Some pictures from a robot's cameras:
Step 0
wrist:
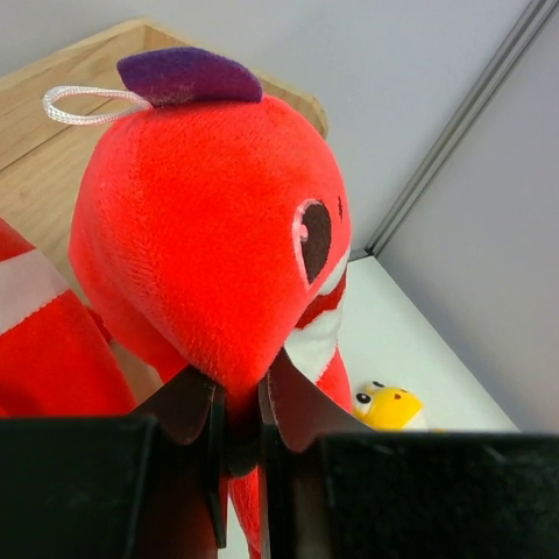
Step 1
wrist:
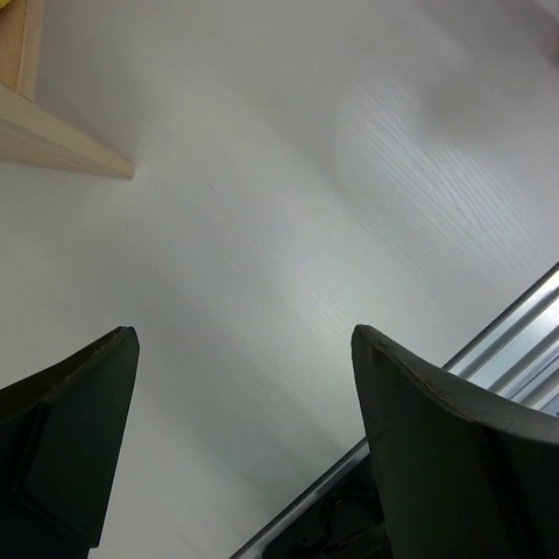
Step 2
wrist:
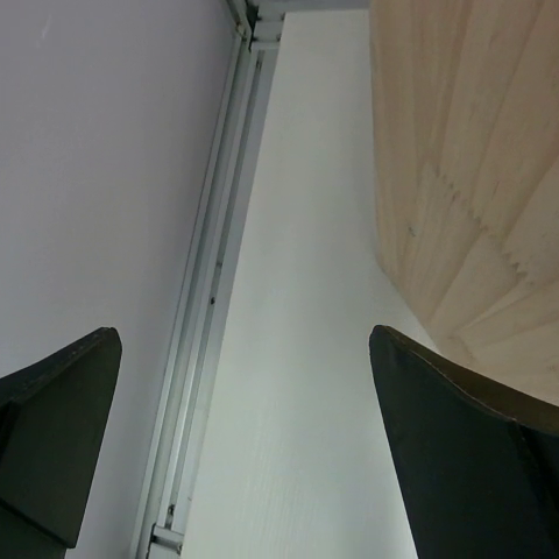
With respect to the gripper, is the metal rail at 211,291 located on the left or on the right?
Left
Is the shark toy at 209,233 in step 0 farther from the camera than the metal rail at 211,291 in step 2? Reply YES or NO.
NO
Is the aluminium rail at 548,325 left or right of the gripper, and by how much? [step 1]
Right by 28.8 centimetres
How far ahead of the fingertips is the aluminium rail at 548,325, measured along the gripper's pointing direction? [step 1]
16.2 centimetres
